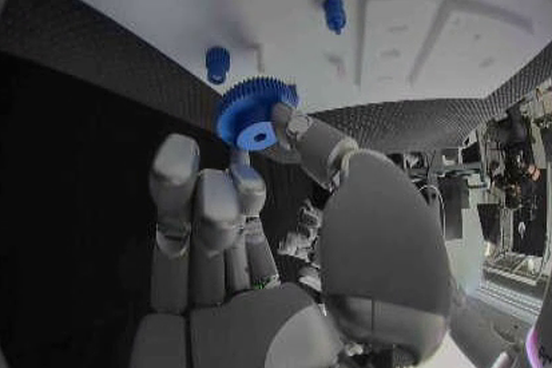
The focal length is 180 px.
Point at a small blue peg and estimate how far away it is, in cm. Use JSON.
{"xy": [215, 64], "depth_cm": 13.4}
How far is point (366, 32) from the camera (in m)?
0.11
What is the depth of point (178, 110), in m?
0.24
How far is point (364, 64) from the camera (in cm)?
15.2
